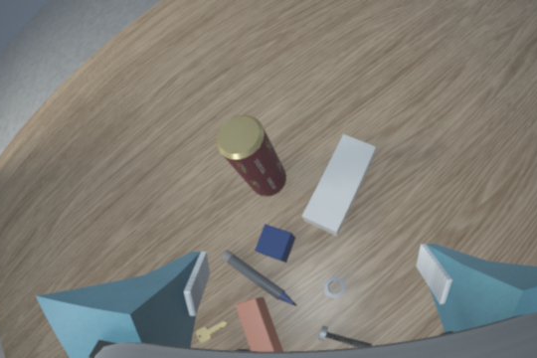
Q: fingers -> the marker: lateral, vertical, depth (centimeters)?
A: left: 4.3, then down: 18.0, then forward: 23.0
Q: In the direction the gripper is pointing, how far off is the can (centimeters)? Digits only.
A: 21.4
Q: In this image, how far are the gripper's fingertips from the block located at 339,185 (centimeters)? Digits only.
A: 29.0
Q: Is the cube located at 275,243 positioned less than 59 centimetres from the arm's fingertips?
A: Yes
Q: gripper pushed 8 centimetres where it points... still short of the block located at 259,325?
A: Yes
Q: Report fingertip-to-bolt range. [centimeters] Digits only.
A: 28.8
